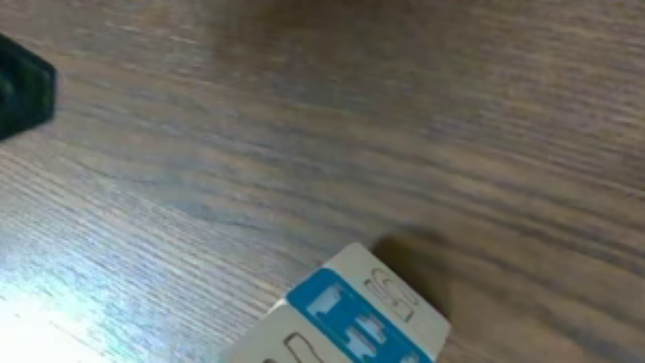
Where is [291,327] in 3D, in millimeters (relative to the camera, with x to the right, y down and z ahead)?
(-6, 27, 127)

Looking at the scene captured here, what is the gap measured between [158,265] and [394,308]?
0.083 m

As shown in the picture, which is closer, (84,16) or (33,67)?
(33,67)

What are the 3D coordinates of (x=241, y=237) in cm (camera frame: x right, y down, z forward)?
(-2.3, 1.6, 19.7)

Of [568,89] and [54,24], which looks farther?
[54,24]

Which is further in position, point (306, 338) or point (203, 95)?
point (203, 95)

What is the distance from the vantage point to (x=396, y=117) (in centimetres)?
18.1

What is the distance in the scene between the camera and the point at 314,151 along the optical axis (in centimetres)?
18.9

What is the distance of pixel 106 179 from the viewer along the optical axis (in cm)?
21.6

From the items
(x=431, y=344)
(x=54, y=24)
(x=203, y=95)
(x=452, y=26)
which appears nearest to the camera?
(x=431, y=344)

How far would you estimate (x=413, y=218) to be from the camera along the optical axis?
0.178m

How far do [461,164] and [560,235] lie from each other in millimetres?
27

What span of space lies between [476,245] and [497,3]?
2.20 inches

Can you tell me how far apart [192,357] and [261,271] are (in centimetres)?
3.6

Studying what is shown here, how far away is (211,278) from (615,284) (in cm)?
10.2

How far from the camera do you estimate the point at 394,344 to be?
0.144 meters

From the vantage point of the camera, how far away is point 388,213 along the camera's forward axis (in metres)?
0.181

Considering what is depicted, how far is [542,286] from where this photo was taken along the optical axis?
0.547 ft

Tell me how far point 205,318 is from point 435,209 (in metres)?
0.074

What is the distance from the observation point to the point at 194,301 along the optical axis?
202mm

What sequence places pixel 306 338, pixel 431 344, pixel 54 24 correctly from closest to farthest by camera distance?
pixel 306 338 → pixel 431 344 → pixel 54 24

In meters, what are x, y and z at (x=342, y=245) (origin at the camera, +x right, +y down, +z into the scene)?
(0.005, 0.017, 0.185)

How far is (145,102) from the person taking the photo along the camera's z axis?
0.691 ft
